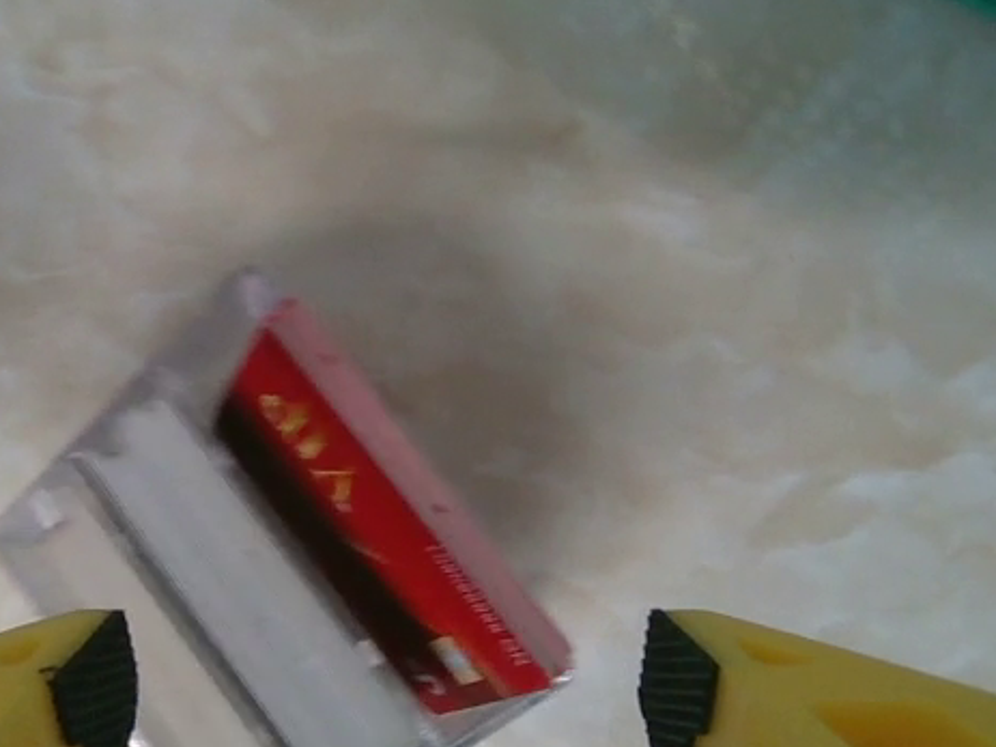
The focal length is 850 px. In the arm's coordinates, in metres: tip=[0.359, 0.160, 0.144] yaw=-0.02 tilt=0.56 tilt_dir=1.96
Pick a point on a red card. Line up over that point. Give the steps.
Red card: at (390, 519)
Spot straight below the gripper: (471, 543)
Gap right in the picture ≈ -0.016 m
Gap up in the picture ≈ 0.004 m
Picture right, in the arm's axes = (cos(yaw), sin(yaw)) = (cos(-0.02), sin(-0.02)) = (1.000, -0.020)
Picture up, in the arm's axes = (-sin(yaw), cos(yaw)) = (0.020, 1.000)
Move = gap right × picture right + gap up × picture up = -0.016 × (1.000, -0.020) + 0.004 × (0.020, 1.000) = (-0.016, 0.004) m
Target = tip + move = (0.359, 0.160) + (-0.016, 0.004) = (0.343, 0.164) m
Length of the move = √((-0.016)² + 0.004²) = 0.016 m
Lined up before the move (within 0.02 m)? 0.016 < 0.02, so yes
